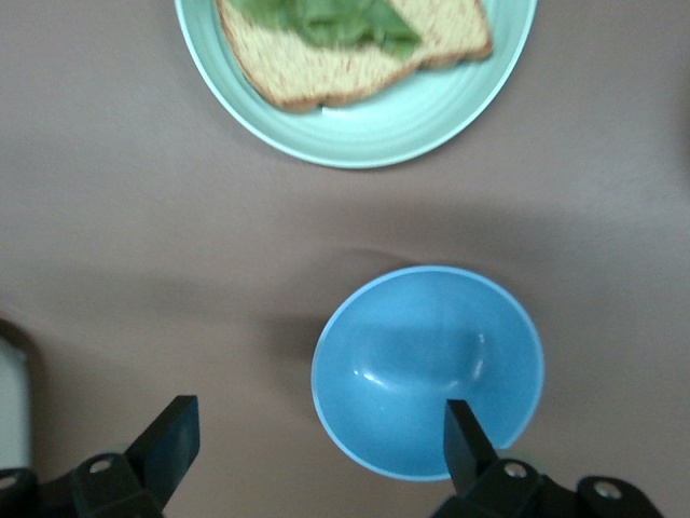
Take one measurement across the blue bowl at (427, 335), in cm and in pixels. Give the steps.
Real size ≈ 13.5 cm
Edge pixels: (322, 424), (528, 318)
Size in the image = √((528 − 322)² + (424 − 318)²) = 232 px
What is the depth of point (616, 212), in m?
0.276
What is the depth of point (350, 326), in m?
0.266
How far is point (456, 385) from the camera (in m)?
0.292
